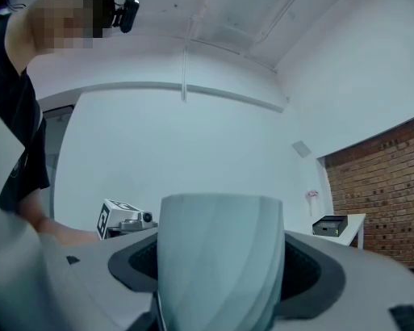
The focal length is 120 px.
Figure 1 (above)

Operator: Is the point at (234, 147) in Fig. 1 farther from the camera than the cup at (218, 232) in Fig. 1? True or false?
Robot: true
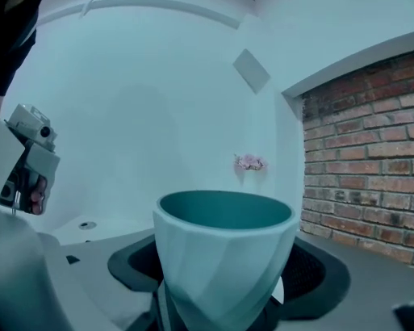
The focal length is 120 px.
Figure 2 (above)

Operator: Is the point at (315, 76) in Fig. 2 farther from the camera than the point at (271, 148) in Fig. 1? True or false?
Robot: false
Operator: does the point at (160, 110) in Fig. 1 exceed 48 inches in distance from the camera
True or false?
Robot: false
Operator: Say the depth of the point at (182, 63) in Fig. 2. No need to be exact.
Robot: 20 inches
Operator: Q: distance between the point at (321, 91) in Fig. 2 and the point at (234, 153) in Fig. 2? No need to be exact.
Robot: 20 inches
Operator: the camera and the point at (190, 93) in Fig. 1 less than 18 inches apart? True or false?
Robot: false
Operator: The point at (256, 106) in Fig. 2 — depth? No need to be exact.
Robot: 22 inches
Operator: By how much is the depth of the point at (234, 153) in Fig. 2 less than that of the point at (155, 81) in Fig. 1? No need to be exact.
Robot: 12 inches
